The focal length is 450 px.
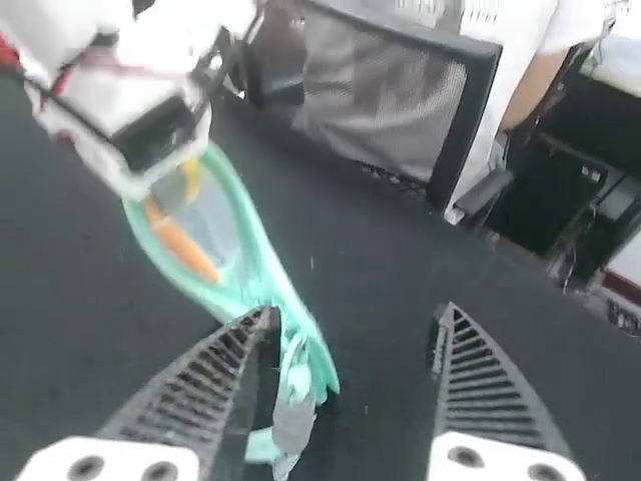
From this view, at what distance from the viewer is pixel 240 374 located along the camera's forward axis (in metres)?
0.10

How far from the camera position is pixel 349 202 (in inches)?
18.85

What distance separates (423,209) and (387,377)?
209mm

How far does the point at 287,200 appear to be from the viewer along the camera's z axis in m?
0.47

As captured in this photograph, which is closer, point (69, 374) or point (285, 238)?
point (69, 374)

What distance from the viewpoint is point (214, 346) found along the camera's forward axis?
0.346 feet

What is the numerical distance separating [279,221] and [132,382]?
0.19 m

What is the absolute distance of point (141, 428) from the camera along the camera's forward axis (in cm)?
8.3

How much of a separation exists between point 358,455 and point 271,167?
30.5 cm

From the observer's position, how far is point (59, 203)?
1.342 ft

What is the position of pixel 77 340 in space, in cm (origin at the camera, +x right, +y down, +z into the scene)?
(-16.8, 7.5, 32.4)

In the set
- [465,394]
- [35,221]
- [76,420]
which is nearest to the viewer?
[465,394]

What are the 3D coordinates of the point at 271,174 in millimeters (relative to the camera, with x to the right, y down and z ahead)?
(-46, -64, 490)

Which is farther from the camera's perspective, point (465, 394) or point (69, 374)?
point (69, 374)

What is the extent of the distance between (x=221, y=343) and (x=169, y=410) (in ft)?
0.07

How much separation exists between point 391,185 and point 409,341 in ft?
0.66

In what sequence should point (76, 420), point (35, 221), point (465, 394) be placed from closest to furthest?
1. point (465, 394)
2. point (76, 420)
3. point (35, 221)

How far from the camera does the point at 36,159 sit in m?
0.44

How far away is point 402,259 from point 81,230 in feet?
0.94

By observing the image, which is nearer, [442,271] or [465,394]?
[465,394]

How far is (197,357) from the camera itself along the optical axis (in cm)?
10.2

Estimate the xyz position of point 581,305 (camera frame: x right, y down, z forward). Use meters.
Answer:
(0.252, 0.067, 0.431)

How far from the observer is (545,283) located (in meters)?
0.44
